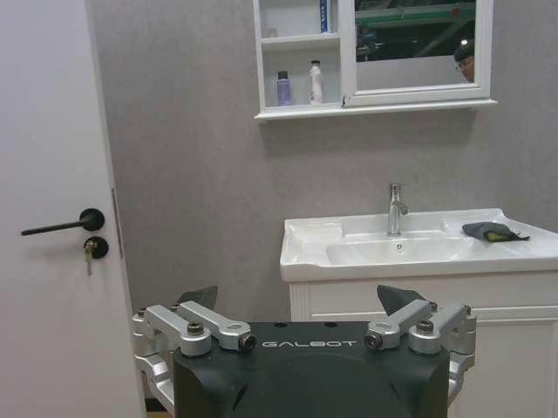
Could you estimate how far the towel at x=492, y=231 is from the camera (centimeters)? Number only.
Answer:
107
Find the depth of the spot at pixel x=40, y=327. Measure in centimeters. Number only.
Answer:
79
What's the range from the camera to the spot at pixel x=412, y=124 (centimeters)? Number only.
Answer:
122
From this vantage point, how far off is the spot at pixel x=509, y=91 (centimeters)? Number only.
Answer:
118
Estimate how far from the lens the spot at pixel x=299, y=42 is. Measure in centimeters. Number only.
Answer:
114
Estimate the camera's range to the spot at pixel x=428, y=150. Measure in centimeters. Number only.
Answer:
123
